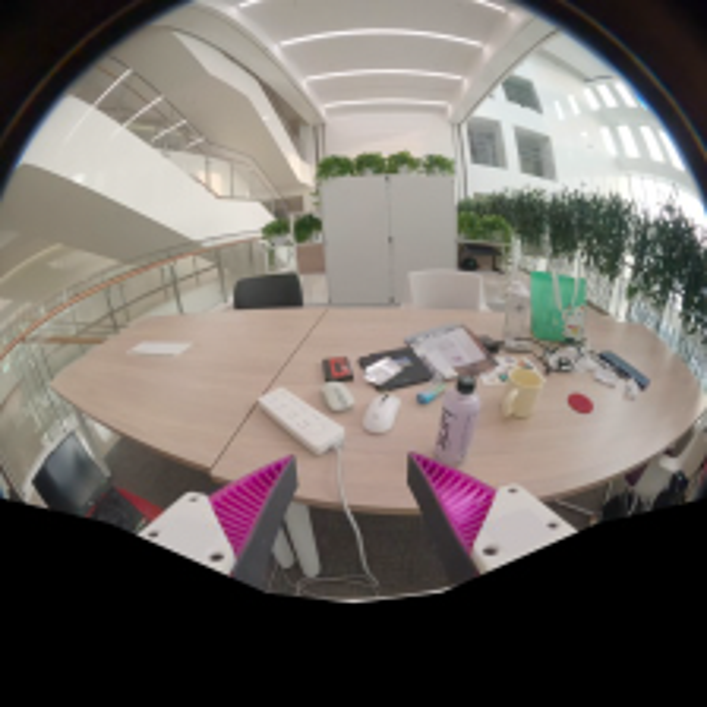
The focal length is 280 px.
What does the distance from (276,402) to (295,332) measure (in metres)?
0.50

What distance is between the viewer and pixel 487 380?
27.36 inches

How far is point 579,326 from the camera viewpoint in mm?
809

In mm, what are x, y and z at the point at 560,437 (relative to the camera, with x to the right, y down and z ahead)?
(453, 188, 459)

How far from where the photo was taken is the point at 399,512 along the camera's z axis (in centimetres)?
38.3

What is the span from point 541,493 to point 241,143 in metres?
6.53

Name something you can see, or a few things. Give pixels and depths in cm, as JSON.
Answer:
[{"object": "small bottle-like container", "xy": [456, 421], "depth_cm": 40.9}, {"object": "tall green translucent container", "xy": [553, 304], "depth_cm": 82.7}, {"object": "white keyboard", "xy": [301, 418], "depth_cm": 56.2}, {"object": "white cabinet", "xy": [386, 228], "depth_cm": 288.3}, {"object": "large wooden table", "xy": [190, 380], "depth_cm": 76.9}, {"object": "white mouse", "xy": [383, 411], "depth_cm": 56.3}]

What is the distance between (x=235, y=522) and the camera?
0.08 metres

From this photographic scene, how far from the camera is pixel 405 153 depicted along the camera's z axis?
8.355 feet

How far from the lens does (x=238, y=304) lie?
5.508ft

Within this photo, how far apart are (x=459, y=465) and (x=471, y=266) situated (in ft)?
10.48

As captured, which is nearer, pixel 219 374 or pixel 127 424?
pixel 127 424

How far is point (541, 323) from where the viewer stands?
0.89m

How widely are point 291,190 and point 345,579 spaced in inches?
318.58

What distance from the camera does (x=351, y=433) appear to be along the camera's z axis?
21.72 inches

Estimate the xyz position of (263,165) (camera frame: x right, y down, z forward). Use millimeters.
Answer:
(-2201, -4471, 5220)

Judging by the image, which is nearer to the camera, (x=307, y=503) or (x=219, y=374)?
(x=307, y=503)

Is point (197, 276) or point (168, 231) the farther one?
point (197, 276)
